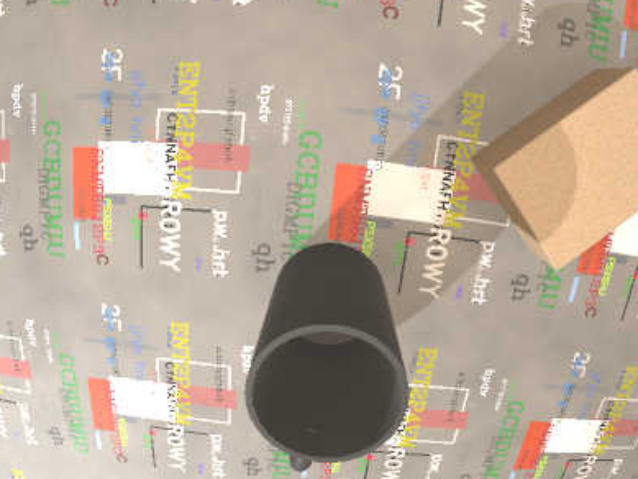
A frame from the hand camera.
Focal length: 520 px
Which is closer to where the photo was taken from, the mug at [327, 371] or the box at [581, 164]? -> Weighing the mug at [327, 371] against the box at [581, 164] for camera distance, the nearer is the box.
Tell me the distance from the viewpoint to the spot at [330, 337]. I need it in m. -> The distance between the lens and the spot at [330, 337] is 0.315 m.
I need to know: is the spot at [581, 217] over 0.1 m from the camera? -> Yep
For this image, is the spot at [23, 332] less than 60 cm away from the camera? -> Yep
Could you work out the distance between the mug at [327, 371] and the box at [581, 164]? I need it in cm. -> The direct distance between the mug at [327, 371] and the box at [581, 164] works out to 17.7 cm.
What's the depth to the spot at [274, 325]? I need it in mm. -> The depth of the spot at [274, 325] is 212 mm.
